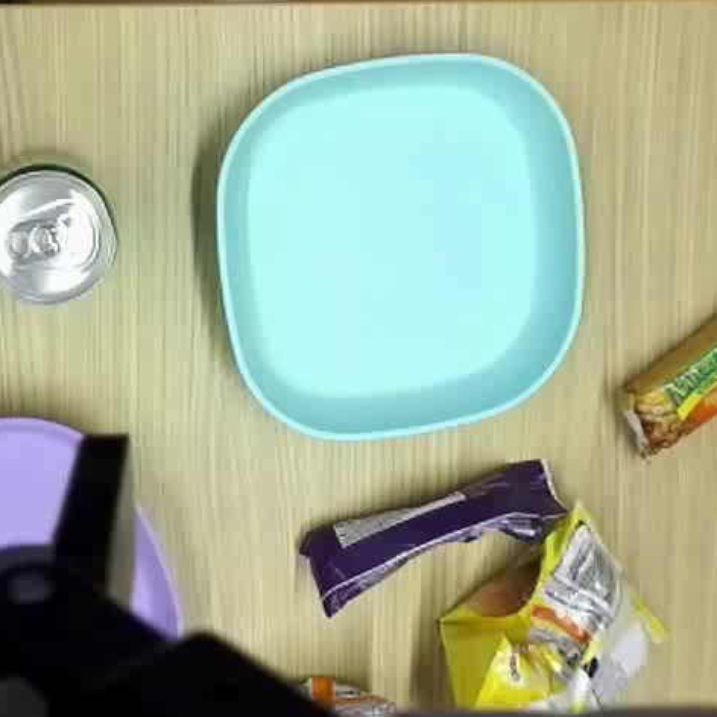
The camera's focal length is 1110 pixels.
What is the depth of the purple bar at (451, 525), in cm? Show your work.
Physical span ≈ 14.1 cm
Opposite edges: (311, 576), (554, 489)
Apparent span = √((554 - 311)² + (576 - 489)²) = 258 px
Depth = focal length · physical span / apparent span = 1110 · 14.1 / 258 = 60.7 cm
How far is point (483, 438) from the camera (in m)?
0.608
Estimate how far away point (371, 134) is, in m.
0.558
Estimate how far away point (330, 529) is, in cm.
59.4
